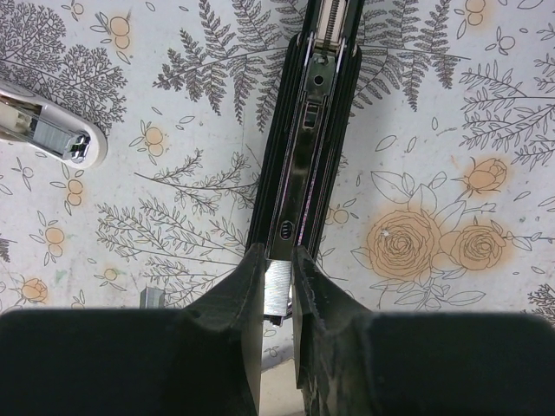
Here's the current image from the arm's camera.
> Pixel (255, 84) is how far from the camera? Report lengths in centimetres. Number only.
18.0
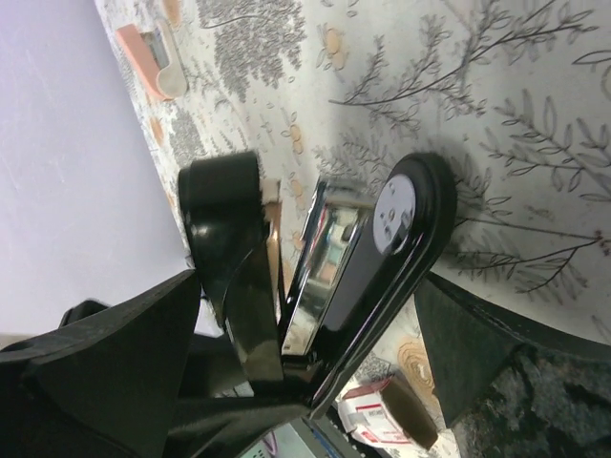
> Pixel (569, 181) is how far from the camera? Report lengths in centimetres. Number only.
9.7
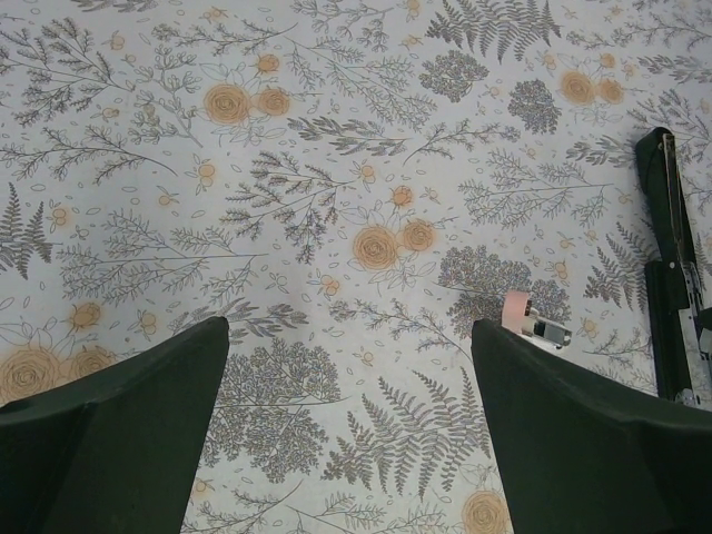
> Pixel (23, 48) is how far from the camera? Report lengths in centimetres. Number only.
35.8
